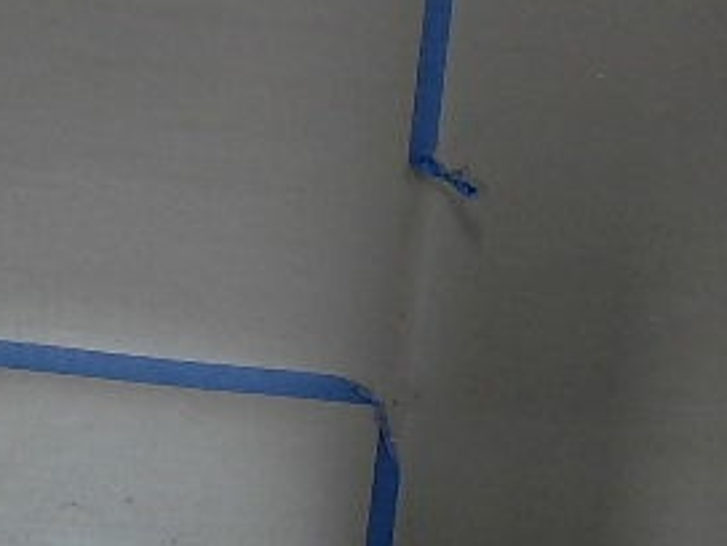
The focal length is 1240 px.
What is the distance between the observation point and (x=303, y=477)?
1.531 feet

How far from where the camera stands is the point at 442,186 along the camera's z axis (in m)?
0.47

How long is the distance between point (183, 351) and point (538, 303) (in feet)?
0.44

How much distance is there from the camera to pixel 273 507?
18.37 inches

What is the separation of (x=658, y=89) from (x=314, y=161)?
0.13m

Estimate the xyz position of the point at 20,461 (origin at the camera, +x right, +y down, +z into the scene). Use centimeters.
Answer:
(-13.1, 7.2, 46.4)

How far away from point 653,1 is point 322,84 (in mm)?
125

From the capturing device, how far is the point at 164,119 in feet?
1.52

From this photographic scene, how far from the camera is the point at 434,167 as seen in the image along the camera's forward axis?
0.47 metres

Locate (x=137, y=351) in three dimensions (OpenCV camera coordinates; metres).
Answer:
(-0.085, 0.030, 0.465)

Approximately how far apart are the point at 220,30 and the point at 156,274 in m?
0.09

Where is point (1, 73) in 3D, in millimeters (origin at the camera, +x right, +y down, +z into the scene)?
(-134, -73, 462)

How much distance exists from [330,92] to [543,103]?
7.9cm

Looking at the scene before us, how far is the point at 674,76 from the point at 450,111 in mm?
83

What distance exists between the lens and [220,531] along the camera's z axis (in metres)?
0.47

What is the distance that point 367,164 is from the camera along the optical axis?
1.529ft

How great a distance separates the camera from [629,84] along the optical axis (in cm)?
46.8

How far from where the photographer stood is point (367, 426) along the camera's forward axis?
467 mm
